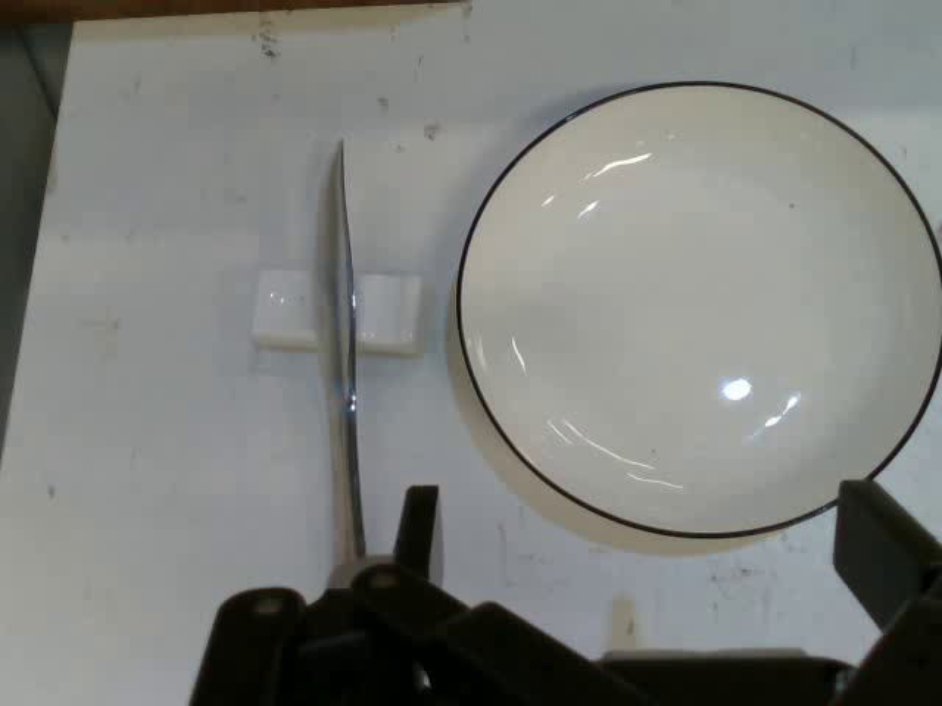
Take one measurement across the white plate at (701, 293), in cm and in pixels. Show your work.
Physical span: about 17.9 cm
Edge pixels: (699, 84), (699, 536)
Span in pixels = 536 - 84 = 452 px
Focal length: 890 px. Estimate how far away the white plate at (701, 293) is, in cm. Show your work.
Depth = focal length * physical span / span in pixels = 890 * 17.9 / 452 = 35.2 cm
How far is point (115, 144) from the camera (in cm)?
42.7
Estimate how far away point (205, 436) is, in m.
0.39
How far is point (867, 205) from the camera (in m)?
0.35
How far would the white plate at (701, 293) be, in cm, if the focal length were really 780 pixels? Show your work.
Depth = focal length * physical span / span in pixels = 780 * 17.9 / 452 = 30.9 cm
